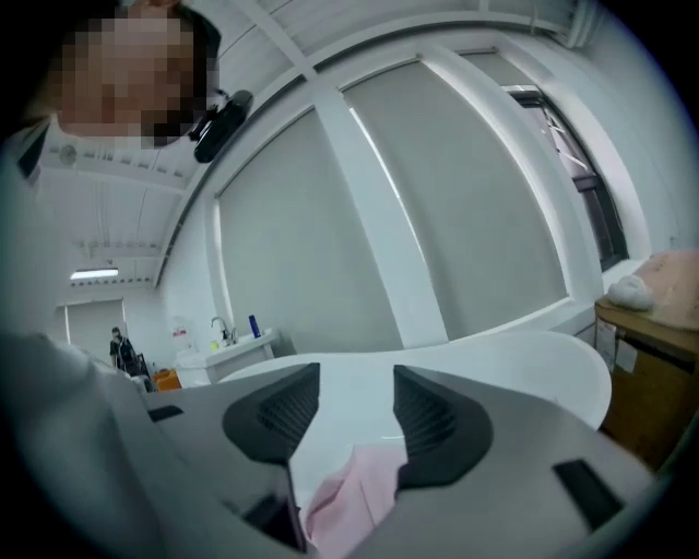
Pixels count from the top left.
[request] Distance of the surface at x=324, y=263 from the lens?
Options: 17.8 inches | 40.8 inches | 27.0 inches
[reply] 40.8 inches
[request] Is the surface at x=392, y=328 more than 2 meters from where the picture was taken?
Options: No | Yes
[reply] No
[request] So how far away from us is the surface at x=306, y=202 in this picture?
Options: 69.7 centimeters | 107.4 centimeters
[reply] 107.4 centimeters
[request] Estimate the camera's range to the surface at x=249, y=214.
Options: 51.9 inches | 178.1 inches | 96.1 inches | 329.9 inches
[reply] 51.9 inches
